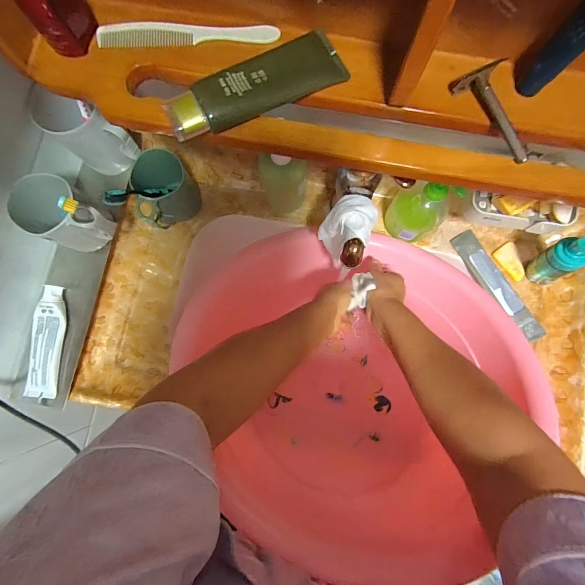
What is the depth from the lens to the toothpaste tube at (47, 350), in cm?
47.4
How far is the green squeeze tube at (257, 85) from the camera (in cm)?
27.4
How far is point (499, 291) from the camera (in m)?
0.534
